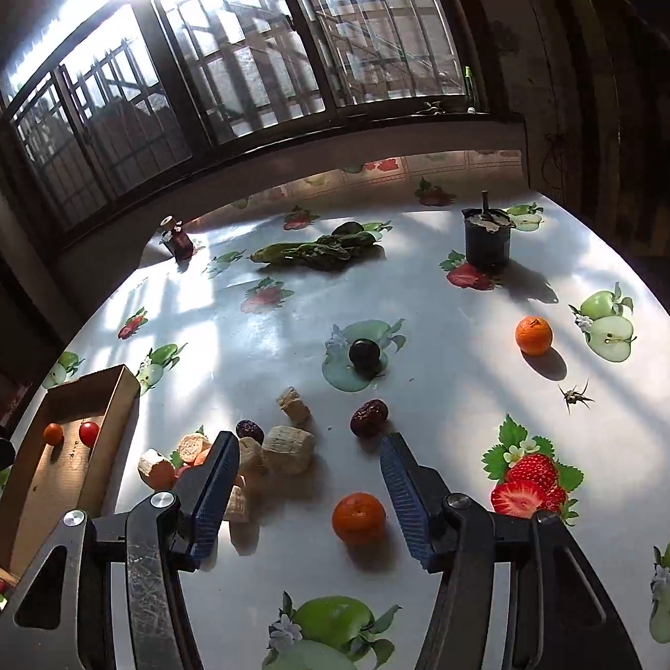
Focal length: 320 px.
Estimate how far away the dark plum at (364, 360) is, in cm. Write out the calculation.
Actual size ≈ 3.2 cm
Opposite edges: (364, 338), (364, 375)
Apparent size = 375 − 338 = 37 px
Distance from the camera = focal length × actual size / apparent size = 320 × 3.2 / 37 = 27.7 cm
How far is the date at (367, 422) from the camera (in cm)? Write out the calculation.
Actual size ≈ 3.1 cm
Opposite edges: (355, 435), (385, 405)
Apparent size = √((385 − 355)² + (435 − 405)²) = 42 px
Distance from the camera = focal length × actual size / apparent size = 320 × 3.1 / 42 = 23.6 cm
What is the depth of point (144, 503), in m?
0.07
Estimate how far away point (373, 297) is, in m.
0.34
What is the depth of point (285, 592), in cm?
16.0
